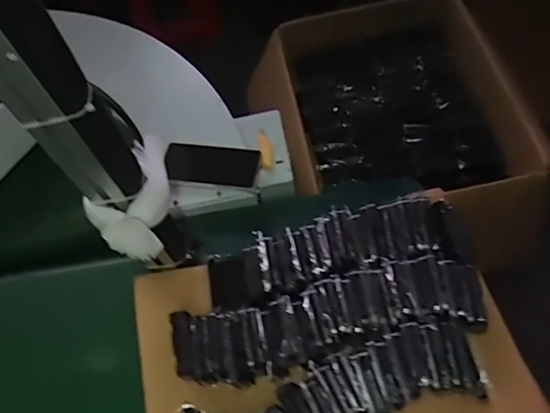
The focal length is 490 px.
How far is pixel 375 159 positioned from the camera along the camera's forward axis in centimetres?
99.7

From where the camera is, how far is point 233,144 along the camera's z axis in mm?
838

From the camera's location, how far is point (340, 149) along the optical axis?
3.387 ft

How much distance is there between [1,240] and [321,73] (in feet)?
2.388

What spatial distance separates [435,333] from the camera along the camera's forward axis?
2.003 feet

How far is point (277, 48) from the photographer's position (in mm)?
1021

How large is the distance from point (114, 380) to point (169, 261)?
0.395m

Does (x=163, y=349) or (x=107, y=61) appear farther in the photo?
(x=107, y=61)

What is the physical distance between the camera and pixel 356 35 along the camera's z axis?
1.045 meters

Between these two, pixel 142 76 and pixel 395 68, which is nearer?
pixel 142 76

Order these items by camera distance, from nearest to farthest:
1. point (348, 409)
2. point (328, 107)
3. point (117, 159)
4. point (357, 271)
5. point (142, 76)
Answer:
point (117, 159) → point (348, 409) → point (357, 271) → point (142, 76) → point (328, 107)

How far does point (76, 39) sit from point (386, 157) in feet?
2.126

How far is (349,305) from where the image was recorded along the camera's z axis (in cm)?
63.9

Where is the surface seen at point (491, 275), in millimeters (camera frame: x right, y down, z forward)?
(538, 171, 1211)

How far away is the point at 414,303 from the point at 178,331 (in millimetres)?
305

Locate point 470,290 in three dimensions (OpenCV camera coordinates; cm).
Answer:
(25.3, 10.9, 63.4)

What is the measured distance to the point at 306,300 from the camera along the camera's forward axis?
64.8 centimetres

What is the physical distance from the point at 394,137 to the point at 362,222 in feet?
1.278

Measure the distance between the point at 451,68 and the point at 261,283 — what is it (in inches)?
29.94

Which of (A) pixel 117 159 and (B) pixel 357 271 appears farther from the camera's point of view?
(B) pixel 357 271

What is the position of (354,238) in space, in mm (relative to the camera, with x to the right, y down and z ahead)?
(110, 45, 679)

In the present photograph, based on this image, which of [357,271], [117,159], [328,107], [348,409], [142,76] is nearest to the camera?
[117,159]

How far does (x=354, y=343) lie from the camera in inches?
24.38
